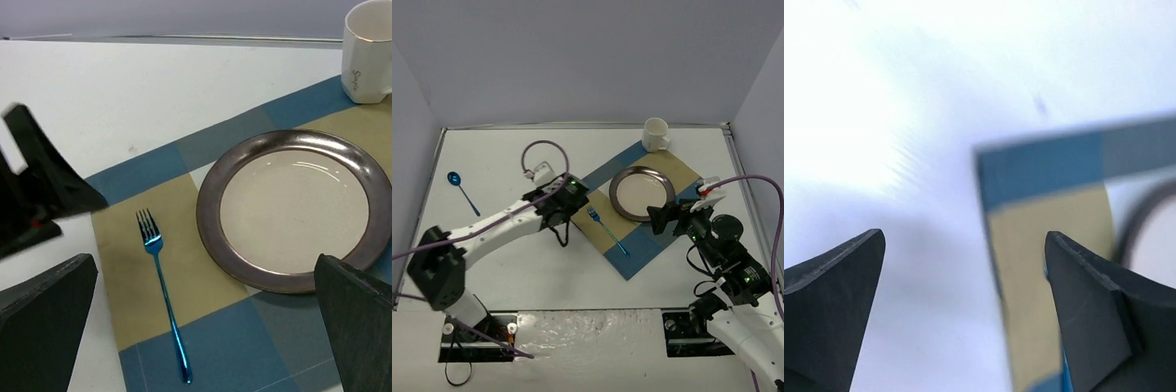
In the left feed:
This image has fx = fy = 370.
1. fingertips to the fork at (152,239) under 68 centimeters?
Yes
